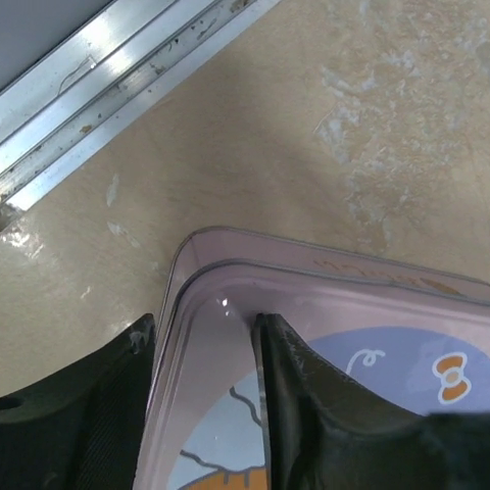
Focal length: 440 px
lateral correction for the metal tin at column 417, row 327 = Right.
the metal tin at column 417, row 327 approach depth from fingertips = 0.7 cm.
